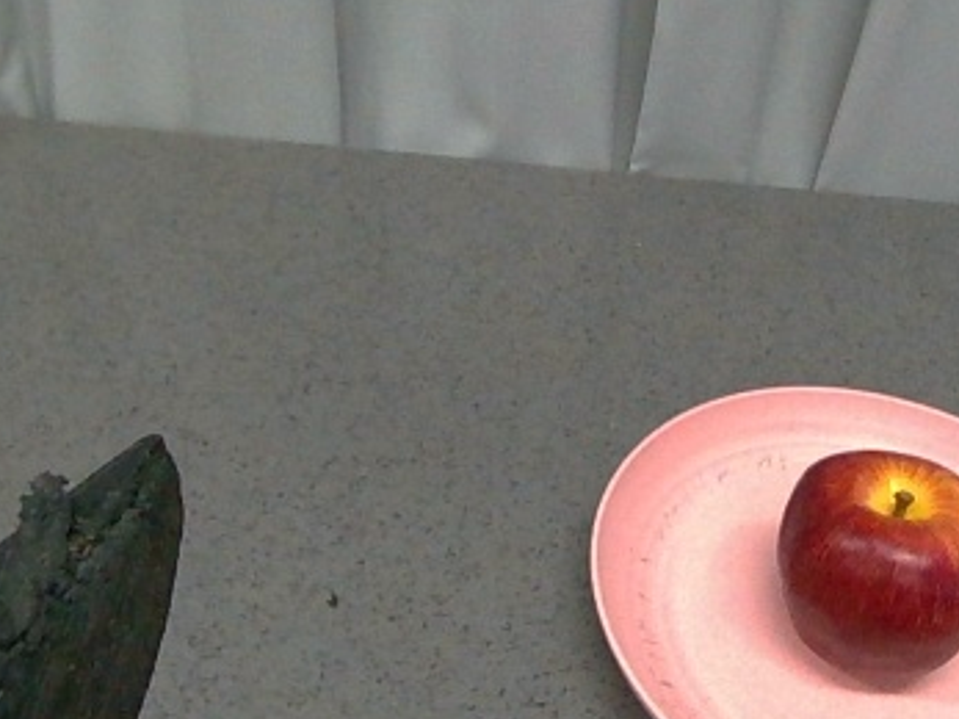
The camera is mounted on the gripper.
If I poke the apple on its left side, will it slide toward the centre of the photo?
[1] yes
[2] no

[2]

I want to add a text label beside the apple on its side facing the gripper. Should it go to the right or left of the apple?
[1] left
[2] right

[1]

